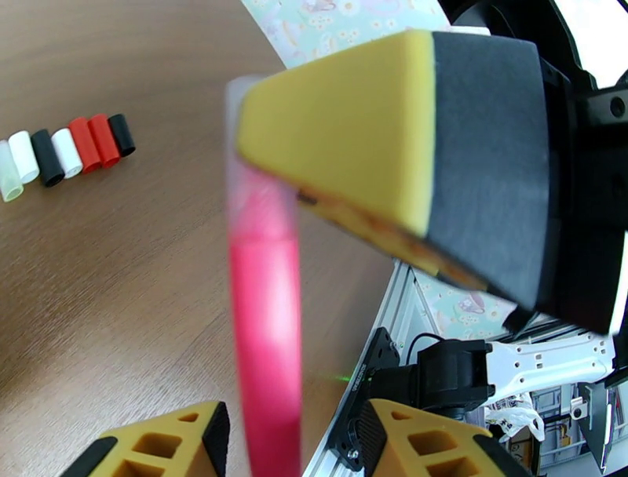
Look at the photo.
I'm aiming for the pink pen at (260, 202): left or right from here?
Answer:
left
